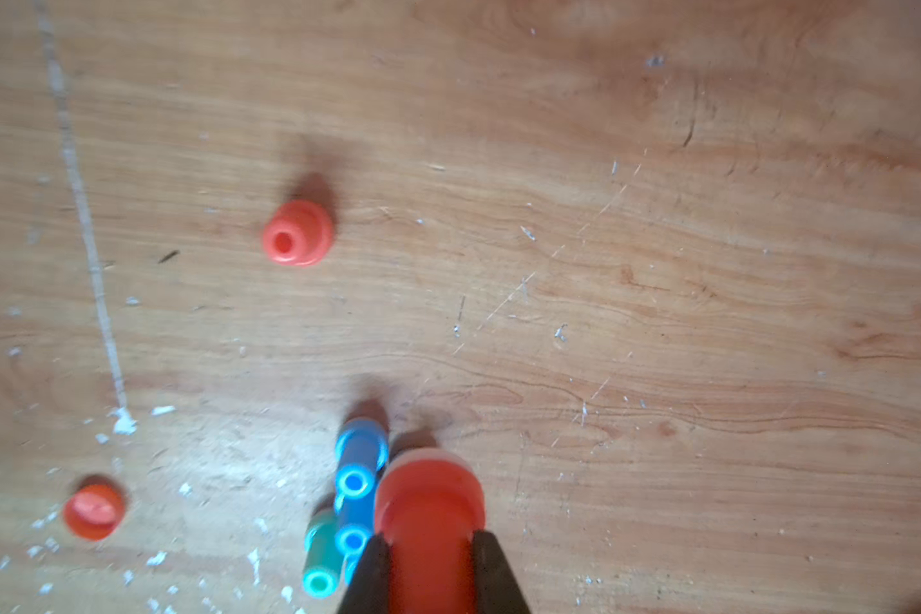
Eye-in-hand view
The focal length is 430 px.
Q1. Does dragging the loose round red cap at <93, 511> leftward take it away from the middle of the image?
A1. yes

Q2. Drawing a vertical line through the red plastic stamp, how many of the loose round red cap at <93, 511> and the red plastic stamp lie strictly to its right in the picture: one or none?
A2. none

